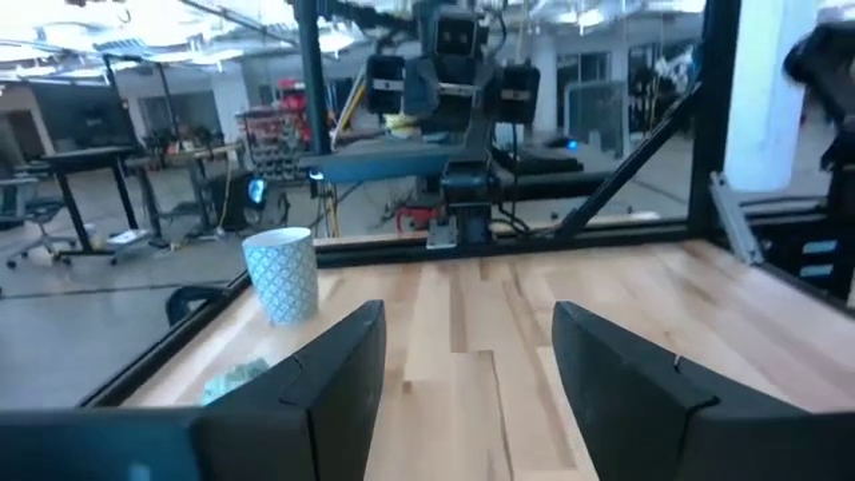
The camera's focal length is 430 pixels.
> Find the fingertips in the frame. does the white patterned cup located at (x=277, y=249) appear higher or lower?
In the frame, the white patterned cup located at (x=277, y=249) appears higher than the fingertips.
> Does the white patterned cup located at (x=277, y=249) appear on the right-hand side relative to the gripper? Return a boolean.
false
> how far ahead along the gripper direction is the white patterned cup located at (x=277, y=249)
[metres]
Around 0.372 metres forward.
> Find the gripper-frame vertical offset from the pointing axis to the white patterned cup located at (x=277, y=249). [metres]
It's 0.120 metres down.
